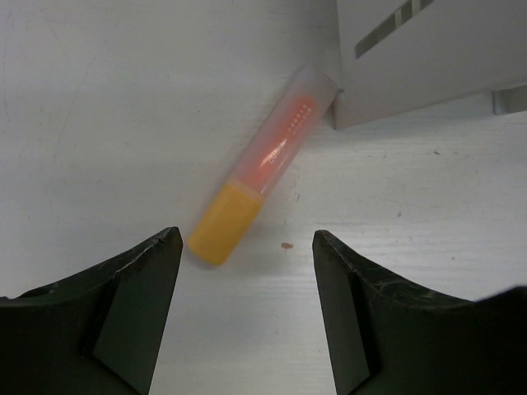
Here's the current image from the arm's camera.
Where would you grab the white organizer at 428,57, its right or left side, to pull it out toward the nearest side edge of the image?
Right

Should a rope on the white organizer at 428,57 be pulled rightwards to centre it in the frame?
No

